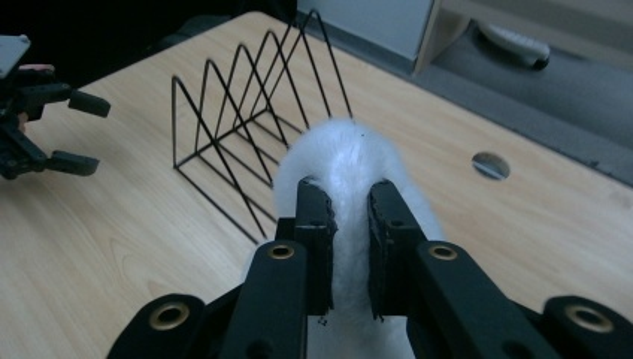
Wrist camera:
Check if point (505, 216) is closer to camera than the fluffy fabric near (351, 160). no
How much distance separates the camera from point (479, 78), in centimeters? 155.3 centimeters
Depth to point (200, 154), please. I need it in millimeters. 427 millimeters
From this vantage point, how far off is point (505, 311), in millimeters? 52 millimeters
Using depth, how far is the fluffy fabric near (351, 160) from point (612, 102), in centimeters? 193.2 centimeters
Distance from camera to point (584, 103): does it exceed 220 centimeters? no
